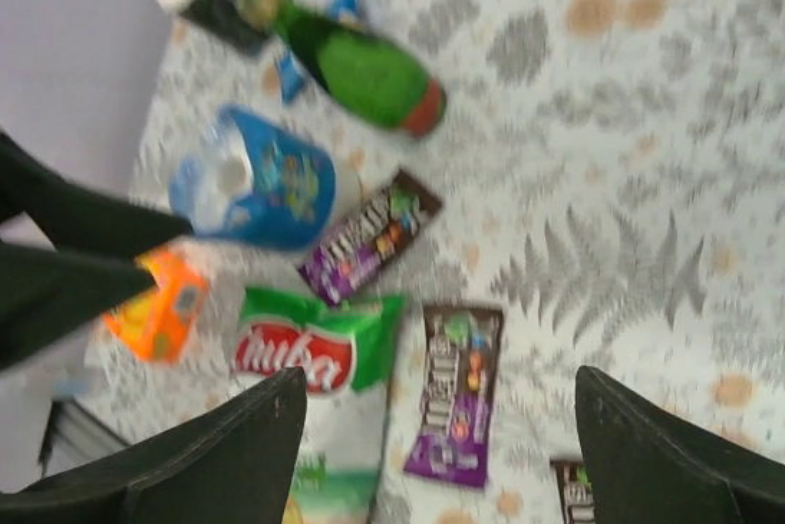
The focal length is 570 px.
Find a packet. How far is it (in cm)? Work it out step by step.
Pixel: (461, 333)
Edge pixels: (444, 481), (466, 306)
Size in the image = √((466 - 444)² + (481 - 306)²) = 176 px
Physical size ≈ 13.2 cm
Distance from the camera = focal length × physical size / size in the image = 570 × 13.2 / 176 = 42.8 cm
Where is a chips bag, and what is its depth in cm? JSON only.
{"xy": [343, 348], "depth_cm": 43.5}
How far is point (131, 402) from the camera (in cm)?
69.1
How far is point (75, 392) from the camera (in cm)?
75.5
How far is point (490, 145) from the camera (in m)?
0.46
